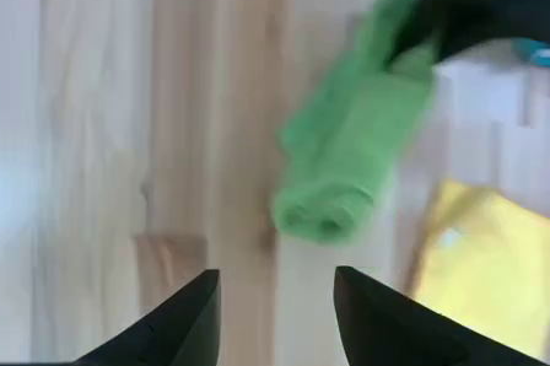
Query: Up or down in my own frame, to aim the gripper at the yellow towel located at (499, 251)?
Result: Move down.
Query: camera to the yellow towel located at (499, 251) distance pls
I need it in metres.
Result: The camera is 0.294 meters from the yellow towel.
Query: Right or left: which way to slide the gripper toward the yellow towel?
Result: It's right for the yellow towel.
